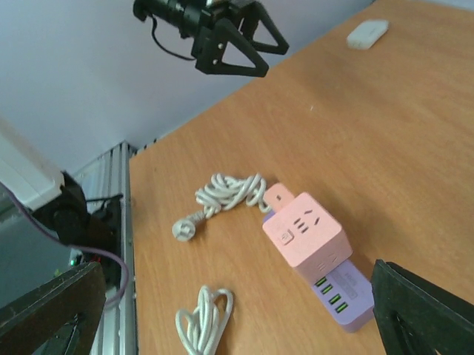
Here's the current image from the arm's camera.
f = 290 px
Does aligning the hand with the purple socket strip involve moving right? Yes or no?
Yes
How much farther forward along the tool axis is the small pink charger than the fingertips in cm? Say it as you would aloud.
Fifteen centimetres
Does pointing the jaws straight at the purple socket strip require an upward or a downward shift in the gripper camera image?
Down
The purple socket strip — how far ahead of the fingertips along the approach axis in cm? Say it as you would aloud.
Fourteen centimetres
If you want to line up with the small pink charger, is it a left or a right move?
Right
